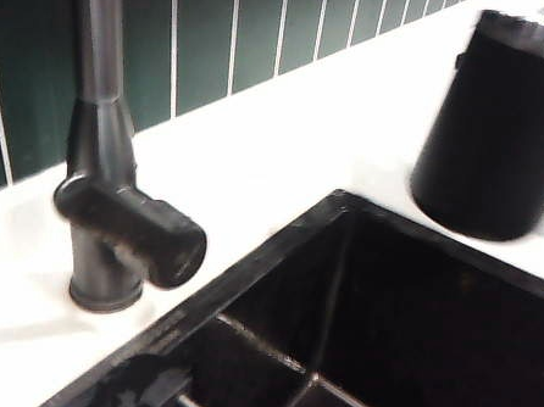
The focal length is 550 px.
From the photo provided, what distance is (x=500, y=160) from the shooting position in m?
0.412

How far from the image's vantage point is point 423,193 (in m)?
0.483

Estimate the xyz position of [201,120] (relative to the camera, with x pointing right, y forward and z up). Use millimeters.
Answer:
(-63, 498, 76)

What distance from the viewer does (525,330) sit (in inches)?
17.11

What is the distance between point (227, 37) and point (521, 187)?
0.268 meters

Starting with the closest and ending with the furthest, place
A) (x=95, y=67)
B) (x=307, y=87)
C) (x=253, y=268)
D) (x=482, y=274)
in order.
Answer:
(x=95, y=67), (x=253, y=268), (x=482, y=274), (x=307, y=87)

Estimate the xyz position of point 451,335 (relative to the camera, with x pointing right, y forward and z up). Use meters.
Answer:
(0.150, 0.472, -0.111)

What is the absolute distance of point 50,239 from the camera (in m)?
0.388

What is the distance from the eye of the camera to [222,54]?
492 mm

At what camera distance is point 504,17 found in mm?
390

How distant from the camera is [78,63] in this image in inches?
10.79

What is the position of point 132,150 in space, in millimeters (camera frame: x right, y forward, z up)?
(-80, 313, 30)

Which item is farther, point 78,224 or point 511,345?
point 511,345

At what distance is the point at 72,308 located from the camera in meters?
0.348

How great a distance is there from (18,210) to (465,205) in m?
0.332

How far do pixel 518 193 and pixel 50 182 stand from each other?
0.340 metres

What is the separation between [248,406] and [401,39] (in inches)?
21.07

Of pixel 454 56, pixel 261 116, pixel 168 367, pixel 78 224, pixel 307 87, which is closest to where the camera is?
pixel 78 224

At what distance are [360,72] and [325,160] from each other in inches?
8.01

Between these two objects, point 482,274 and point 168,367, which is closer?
point 168,367

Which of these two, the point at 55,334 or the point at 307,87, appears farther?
the point at 307,87

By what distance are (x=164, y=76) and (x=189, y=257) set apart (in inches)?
8.00

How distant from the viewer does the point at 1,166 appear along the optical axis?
34.7 centimetres
